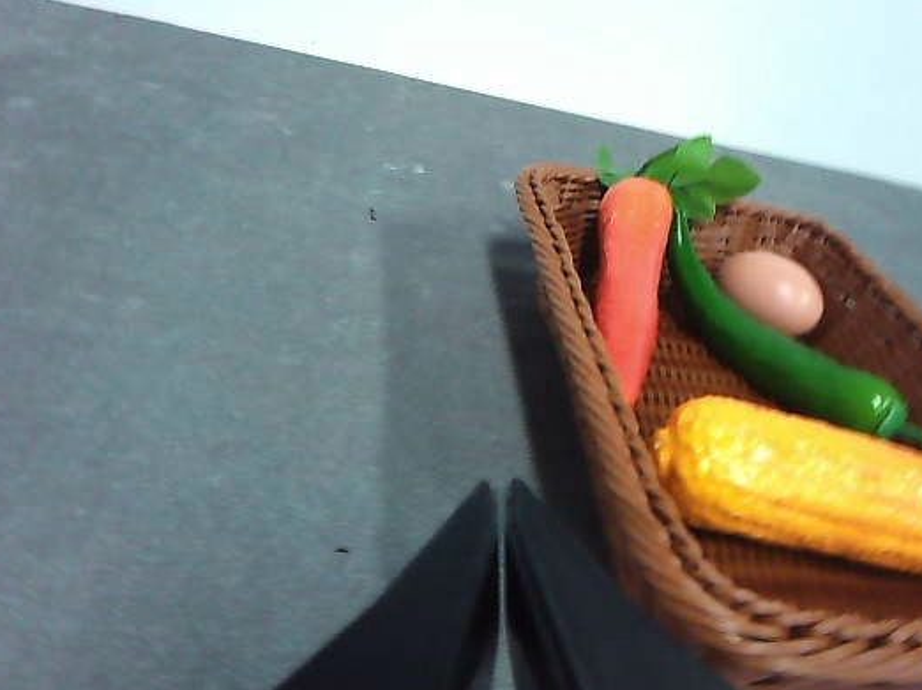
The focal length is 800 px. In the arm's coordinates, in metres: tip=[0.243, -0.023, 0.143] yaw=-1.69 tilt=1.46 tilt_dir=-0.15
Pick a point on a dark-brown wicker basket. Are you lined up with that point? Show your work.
Dark-brown wicker basket: pixel (755, 600)
Spot straight below the gripper: below the picture
Error right in the picture ~ 0.079 m
Error up in the picture ~ 0.051 m
Picture right, in the arm's axes = (cos(yaw), sin(yaw)) = (cos(-1.69), sin(-1.69)) = (-0.119, -0.993)
Picture up, in the arm's axes = (-sin(yaw), cos(yaw)) = (0.993, -0.119)
Move = error right * picture right + error up * picture up = 0.079 * (-0.119, -0.993) + 0.051 * (0.993, -0.119) = (0.041, -0.085) m
New position = tip + move = (0.243, -0.023) + (0.041, -0.085) = (0.284, -0.108) m
Distance to move = sqrt(0.041**2 + (-0.085)**2) = 0.094 m
Lined up (within 0.02 m)? 0.094 >= 0.02, so no
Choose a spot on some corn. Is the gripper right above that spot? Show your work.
Corn: pixel (834, 487)
Spot straight below the gripper: below the picture
Error right in the picture ~ 0.134 m
Error up in the picture ~ 0.123 m
Picture right, in the arm's axes = (cos(yaw), sin(yaw)) = (cos(-1.69), sin(-1.69)) = (-0.119, -0.993)
Picture up, in the arm's axes = (-sin(yaw), cos(yaw)) = (0.993, -0.119)
Move = error right * picture right + error up * picture up = 0.134 * (-0.119, -0.993) + 0.123 * (0.993, -0.119) = (0.106, -0.148) m
New position = tip + move = (0.243, -0.023) + (0.106, -0.148) = (0.349, -0.171) m
Distance to move = sqrt(0.106**2 + (-0.148)**2) = 0.182 m
Lined up (within 0.02 m)? 0.182 >= 0.02, so no
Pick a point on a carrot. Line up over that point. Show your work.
Carrot: pixel (631, 283)
Spot straight below the gripper: below the picture
Error right in the picture ~ 0.074 m
Error up in the picture ~ 0.238 m
Picture right, in the arm's axes = (cos(yaw), sin(yaw)) = (cos(-1.69), sin(-1.69)) = (-0.119, -0.993)
Picture up, in the arm's axes = (-sin(yaw), cos(yaw)) = (0.993, -0.119)
Move = error right * picture right + error up * picture up = 0.074 * (-0.119, -0.993) + 0.238 * (0.993, -0.119) = (0.228, -0.102) m
New position = tip + move = (0.243, -0.023) + (0.228, -0.102) = (0.471, -0.125) m
Distance to move = sqrt(0.228**2 + (-0.102)**2) = 0.250 m
Lined up before moving (within 0.02 m)? 0.250 >= 0.02, so no
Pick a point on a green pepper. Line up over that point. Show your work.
Green pepper: pixel (781, 364)
Spot straight below the gripper: below the picture
Error right in the picture ~ 0.152 m
Error up in the picture ~ 0.226 m
Picture right, in the arm's axes = (cos(yaw), sin(yaw)) = (cos(-1.69), sin(-1.69)) = (-0.119, -0.993)
Picture up, in the arm's axes = (-sin(yaw), cos(yaw)) = (0.993, -0.119)
Move = error right * picture right + error up * picture up = 0.152 * (-0.119, -0.993) + 0.226 * (0.993, -0.119) = (0.206, -0.178) m
New position = tip + move = (0.243, -0.023) + (0.206, -0.178) = (0.449, -0.201) m
Distance to move = sqrt(0.206**2 + (-0.178)**2) = 0.272 m
Lined up before moving (within 0.02 m)? 0.272 >= 0.02, so no
